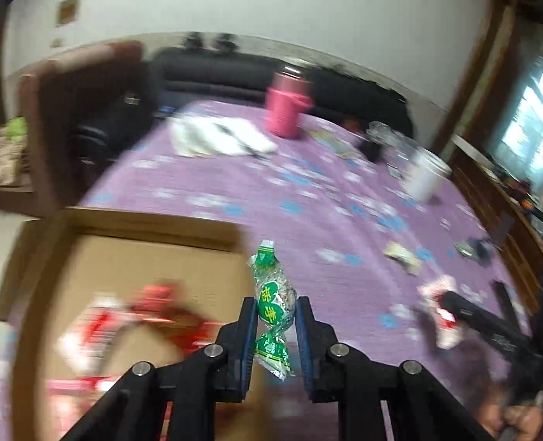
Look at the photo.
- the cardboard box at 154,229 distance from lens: 22.7 cm
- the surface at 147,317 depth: 15.0 cm
